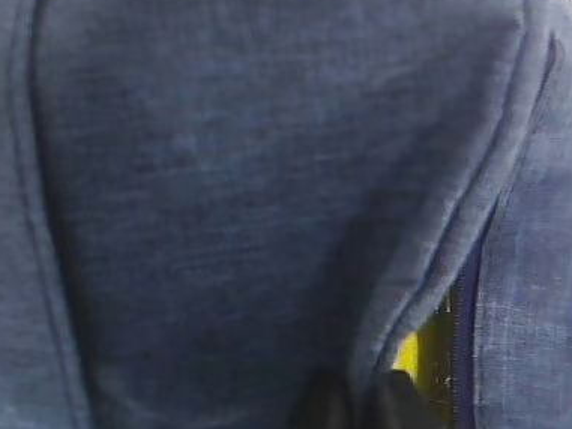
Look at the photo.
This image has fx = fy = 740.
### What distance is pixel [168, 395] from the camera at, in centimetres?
Somewhere near 12.1 centimetres.

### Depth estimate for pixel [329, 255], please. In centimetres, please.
It's about 11.5 centimetres away.

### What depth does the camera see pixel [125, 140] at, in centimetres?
Maybe 11.1 centimetres.

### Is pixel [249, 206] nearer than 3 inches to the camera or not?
No.

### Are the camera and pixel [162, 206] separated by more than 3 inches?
Yes.

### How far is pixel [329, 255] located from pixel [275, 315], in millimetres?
Best guess: 13 millimetres.

